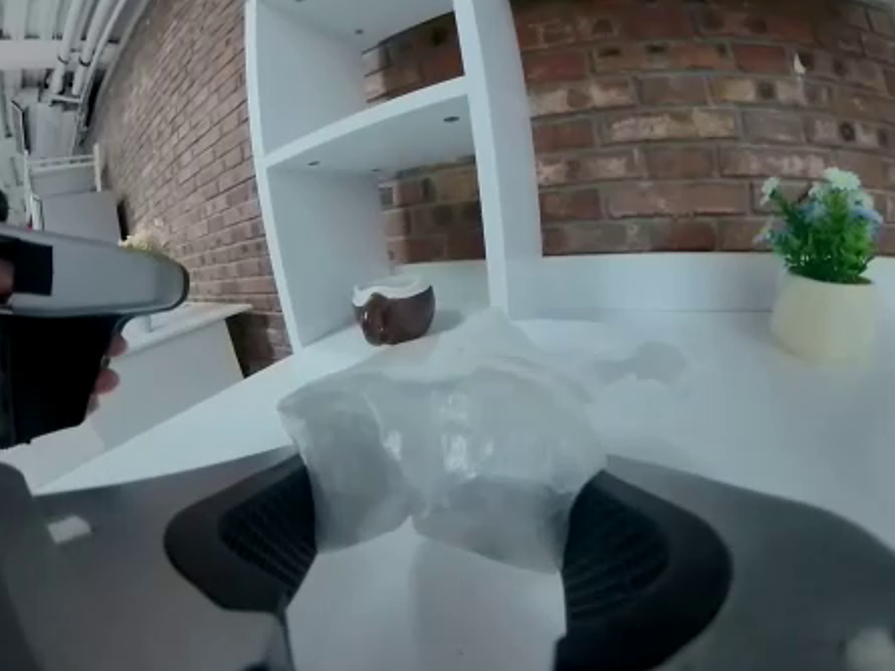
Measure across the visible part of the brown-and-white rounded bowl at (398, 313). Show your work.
Actual size ≈ 8.8 cm
Edge pixels: (359, 322), (433, 297)
Apparent size = √((433 - 359)² + (322 - 297)²) = 78 px
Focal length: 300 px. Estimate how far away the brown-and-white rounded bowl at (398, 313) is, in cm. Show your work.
Distance from the camera = focal length · actual size / apparent size = 300 · 8.8 / 78 = 33.8 cm
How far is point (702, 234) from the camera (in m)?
0.389
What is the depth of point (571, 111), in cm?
42.1
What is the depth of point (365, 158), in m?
0.363
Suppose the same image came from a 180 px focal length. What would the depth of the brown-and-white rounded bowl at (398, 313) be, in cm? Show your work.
Distance from the camera = focal length · actual size / apparent size = 180 · 8.8 / 78 = 20.3 cm
